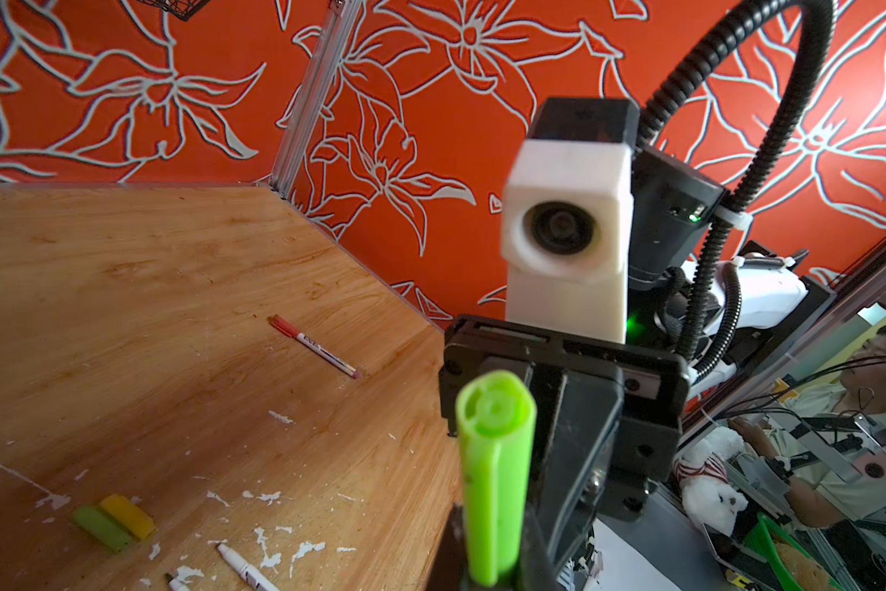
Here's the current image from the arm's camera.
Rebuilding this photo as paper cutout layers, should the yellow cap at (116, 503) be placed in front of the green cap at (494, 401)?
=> no
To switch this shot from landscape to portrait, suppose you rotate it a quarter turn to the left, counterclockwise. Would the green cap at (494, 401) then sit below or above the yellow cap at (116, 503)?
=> above
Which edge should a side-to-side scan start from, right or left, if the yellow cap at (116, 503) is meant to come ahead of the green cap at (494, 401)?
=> left
